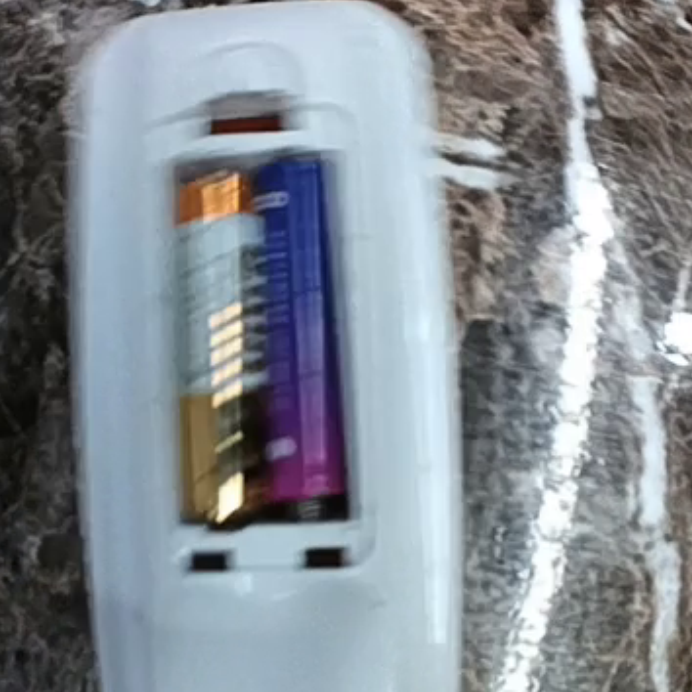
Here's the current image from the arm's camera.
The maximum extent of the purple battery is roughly 0.042 m.
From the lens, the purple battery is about 0.078 m away.
